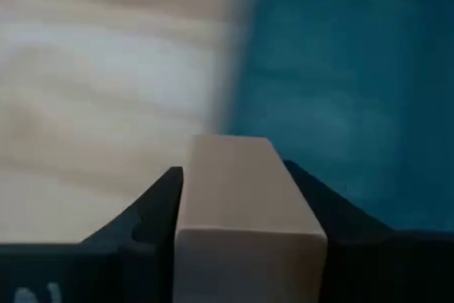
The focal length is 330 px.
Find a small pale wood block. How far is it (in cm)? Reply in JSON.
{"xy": [250, 234], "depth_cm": 6.0}
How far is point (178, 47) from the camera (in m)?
0.27
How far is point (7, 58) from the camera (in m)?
0.29
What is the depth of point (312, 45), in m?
0.26
